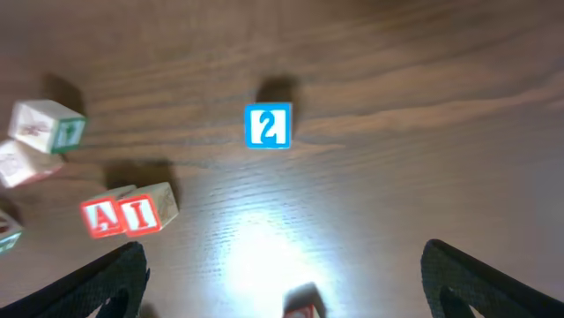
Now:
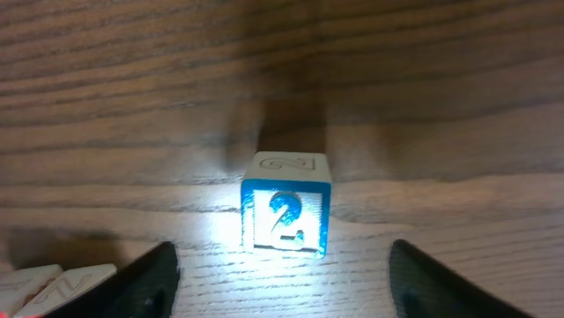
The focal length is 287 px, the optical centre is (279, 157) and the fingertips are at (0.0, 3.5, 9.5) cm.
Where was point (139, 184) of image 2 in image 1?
[186, 127]
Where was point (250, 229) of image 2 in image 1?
[249, 134]
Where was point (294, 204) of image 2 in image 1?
[271, 118]
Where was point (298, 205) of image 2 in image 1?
[273, 119]
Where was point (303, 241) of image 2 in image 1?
[277, 139]
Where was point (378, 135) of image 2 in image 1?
[318, 91]
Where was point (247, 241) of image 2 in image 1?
[248, 142]
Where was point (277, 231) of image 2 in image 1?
[263, 135]
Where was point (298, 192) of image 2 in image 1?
[273, 111]
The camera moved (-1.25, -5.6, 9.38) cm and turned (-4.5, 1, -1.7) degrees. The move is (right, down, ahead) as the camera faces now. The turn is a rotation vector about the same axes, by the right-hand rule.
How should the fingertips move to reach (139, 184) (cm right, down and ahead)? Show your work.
In image 1: (186, 127)
Lens distortion: small
Corrected for the turn = (186, 127) rotated by (4.5, -1, 1.7) degrees = (181, 101)
Parallax in y = 101 - 184 = -83 px
Pixels from centre = 101 - 157 = -56 px
Depth = (focal length × move down - pixels from centre × move ahead) / parallax = (287 × (-5.6) - (-56) × 9.38) / (-83) = (-1607.2 - (-525.28)) / (-83) = -1081.92 / (-83) = 13.0 cm
Right of the camera = (x - centre x) × depth / focal length = (139 - 279) × 13.0 / 287 = -6.3 cm
Down from the camera = (y - centre y) × depth / focal length = (184 - 157) × 13.0 / 287 = 1.2 cm
From the fingertips = (right, down, depth) - fingertips = (-6.3, 1.2, 13.0) - (0.0, 3.5, 9.5) = (-6.3, -2.3, 3.5) cm
Between the fingers? no
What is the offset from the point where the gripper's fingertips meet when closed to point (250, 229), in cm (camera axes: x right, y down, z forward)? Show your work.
In image 1: (249, 134)
Lens distortion: small
Corrected for the turn = (249, 134) rotated by (4.5, -1, 1.7) degrees = (245, 110)
Parallax in y = 110 - 229 = -119 px
Pixels from centre = 110 - 157 = -47 px
Depth = (focal length × move down - pixels from centre × move ahead) / parallax = (287 × (-5.6) - (-47) × 9.38) / (-119) = (-1607.2 - (-440.86)) / (-119) = -1166.34 / (-119) = 9.8 cm
Right of the camera = (x - centre x) × depth / focal length = (250 - 279) × 9.8 / 287 = -1.0 cm
Down from the camera = (y - centre y) × depth / focal length = (229 - 157) × 9.8 / 287 = 2.5 cm
From the fingertips = (right, down, depth) - fingertips = (-1.0, 2.5, 9.8) - (0.0, 3.5, 9.5) = (-1.0, -1.0, 0.3) cm
Between the fingers? maybe
